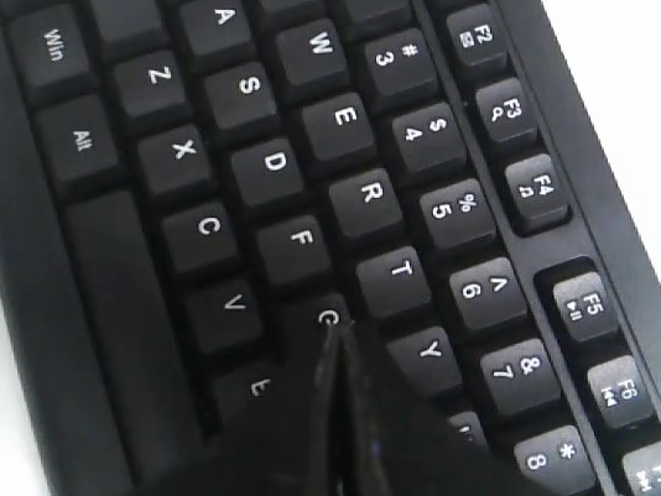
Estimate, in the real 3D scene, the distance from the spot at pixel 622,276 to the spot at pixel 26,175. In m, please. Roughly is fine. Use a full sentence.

The vector from the spot at pixel 622,276 to the spot at pixel 26,175 has a length of 0.14 m.

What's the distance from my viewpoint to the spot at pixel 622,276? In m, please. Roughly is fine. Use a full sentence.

The distance between the camera and the spot at pixel 622,276 comes out to 0.14 m.

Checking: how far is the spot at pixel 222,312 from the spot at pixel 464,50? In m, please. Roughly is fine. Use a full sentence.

distance from the spot at pixel 222,312 to the spot at pixel 464,50 is roughly 0.08 m

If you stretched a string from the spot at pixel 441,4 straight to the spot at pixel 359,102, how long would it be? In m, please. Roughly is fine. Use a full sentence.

The distance separating the spot at pixel 441,4 and the spot at pixel 359,102 is roughly 0.03 m.

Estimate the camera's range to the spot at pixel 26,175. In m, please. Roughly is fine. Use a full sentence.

Judging by eye, the spot at pixel 26,175 is 0.15 m from the camera.

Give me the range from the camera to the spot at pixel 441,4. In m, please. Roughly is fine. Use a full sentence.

The spot at pixel 441,4 sits 0.15 m from the camera.

